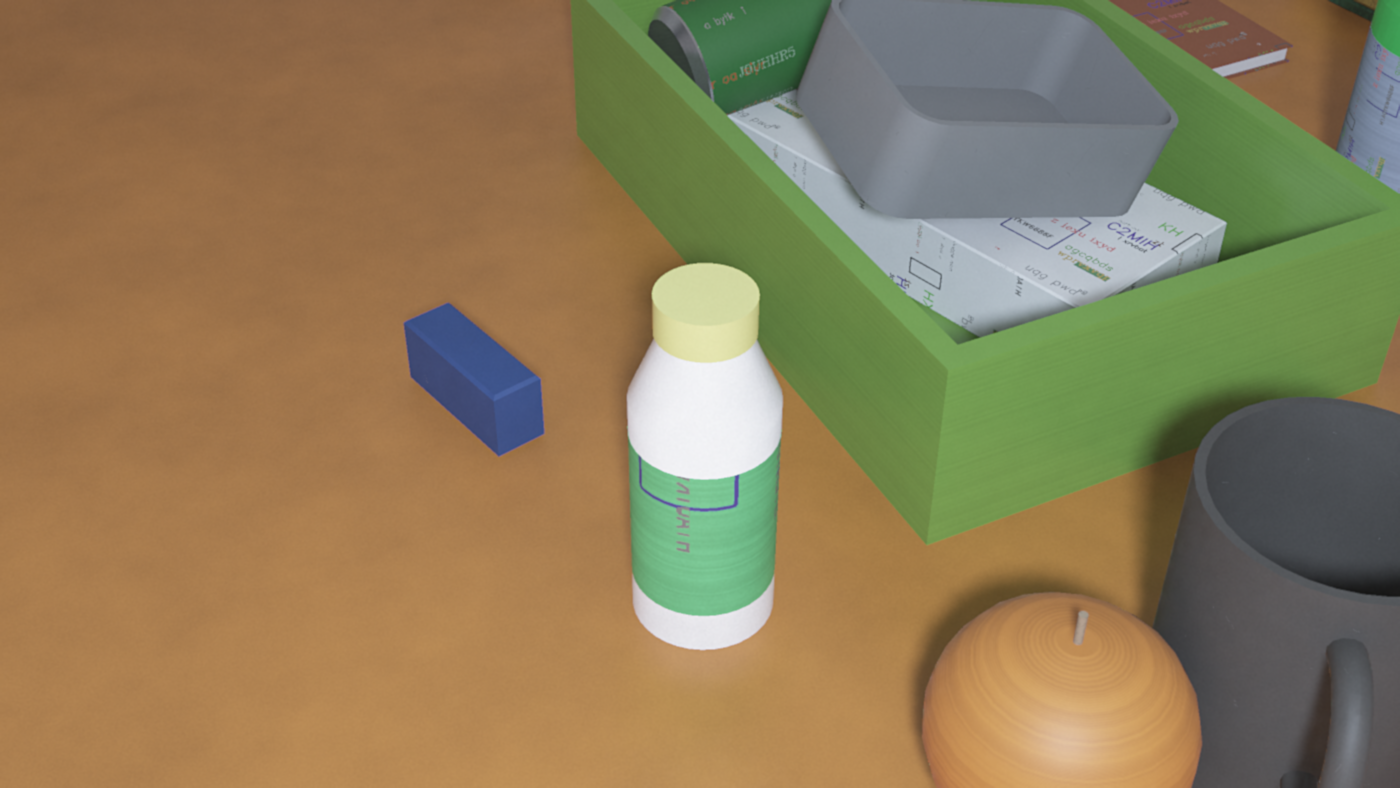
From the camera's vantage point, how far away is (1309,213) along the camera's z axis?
63.0cm

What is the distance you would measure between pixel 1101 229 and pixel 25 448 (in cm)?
40.5

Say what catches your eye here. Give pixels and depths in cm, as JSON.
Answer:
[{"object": "block", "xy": [475, 378], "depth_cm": 59.1}, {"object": "tray", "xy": [985, 84], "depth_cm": 68.6}]

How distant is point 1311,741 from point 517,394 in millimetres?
282

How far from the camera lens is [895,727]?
1.661 feet

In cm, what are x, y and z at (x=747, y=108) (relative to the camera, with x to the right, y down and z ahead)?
(2.0, -12.1, 71.5)

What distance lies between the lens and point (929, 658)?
20.78 inches

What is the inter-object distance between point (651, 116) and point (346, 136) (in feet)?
0.55

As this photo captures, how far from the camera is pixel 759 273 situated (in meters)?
0.63

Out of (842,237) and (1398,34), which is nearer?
(842,237)

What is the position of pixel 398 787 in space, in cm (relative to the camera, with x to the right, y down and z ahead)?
(-8.7, 11.4, 48.8)

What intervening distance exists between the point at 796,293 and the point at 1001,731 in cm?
21.6

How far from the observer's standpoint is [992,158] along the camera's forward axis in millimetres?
598

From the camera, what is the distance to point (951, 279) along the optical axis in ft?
2.13

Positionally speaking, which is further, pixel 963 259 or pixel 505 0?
pixel 505 0

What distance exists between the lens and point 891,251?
2.194 feet

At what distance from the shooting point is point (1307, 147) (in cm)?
62.4

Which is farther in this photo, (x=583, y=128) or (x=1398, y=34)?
(x=583, y=128)
